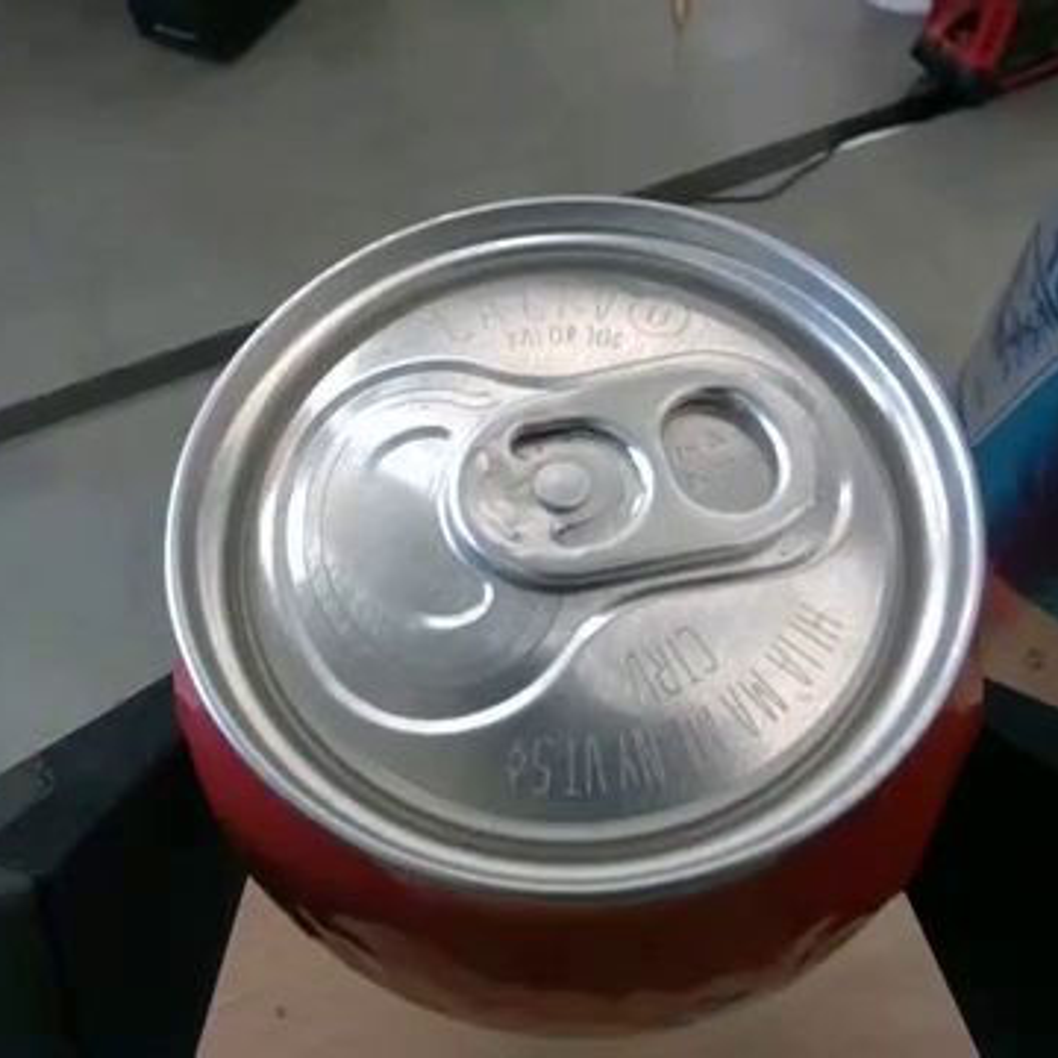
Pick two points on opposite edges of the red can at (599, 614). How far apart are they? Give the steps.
True size: about 5.7 cm
Edges: (181, 647), (978, 586)
Size in pixels = sqrt((978 - 181)^2 + (647 - 586)^2) = 799 px
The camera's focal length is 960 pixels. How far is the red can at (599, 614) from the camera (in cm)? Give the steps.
Depth = focal length * true size / size in pixels = 960 * 5.7 / 799 = 6.8 cm
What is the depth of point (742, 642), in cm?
6.5
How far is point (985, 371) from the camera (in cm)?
11.7
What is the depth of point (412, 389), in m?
0.075
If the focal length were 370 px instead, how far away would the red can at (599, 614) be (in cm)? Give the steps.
Depth = focal length * true size / size in pixels = 370 * 5.7 / 799 = 2.6 cm
